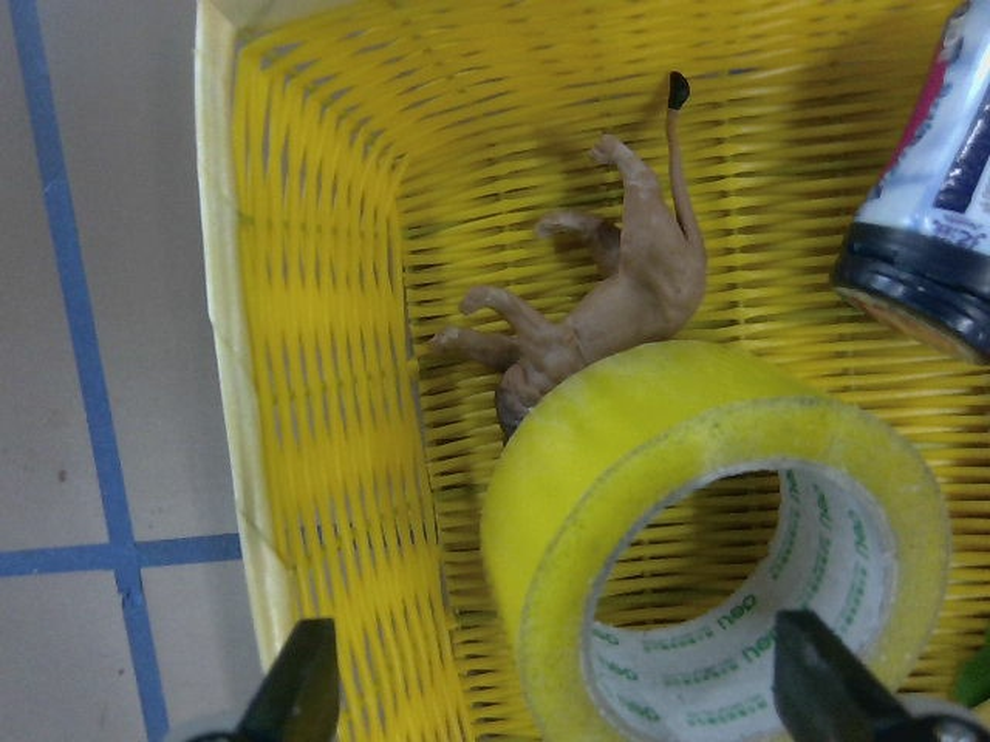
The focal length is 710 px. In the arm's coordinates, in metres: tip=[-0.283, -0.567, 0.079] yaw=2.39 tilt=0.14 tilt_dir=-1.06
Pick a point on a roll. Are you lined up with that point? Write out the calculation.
Roll: at (661, 421)
Going straight down, the gripper lands at: (552, 635)
Error right in the image: about 0.024 m
Error up in the image: about 0.048 m
Image right, in the arm's axes = (cos(yaw), sin(yaw)) = (cos(2.39), sin(2.39)) = (-0.731, 0.683)
Image up, in the arm's axes = (-sin(yaw), cos(yaw)) = (-0.683, -0.731)
Move = error right * image right + error up * image up = 0.024 * (-0.731, 0.683) + 0.048 * (-0.683, -0.731) = (-0.050, -0.019) m
Target = tip + move = (-0.283, -0.567) + (-0.050, -0.019) = (-0.333, -0.586) m
Length of the move = sqrt((-0.050)^2 + (-0.019)^2) = 0.053 m
Lined up (within 0.02 m)? 0.053 >= 0.02, so no
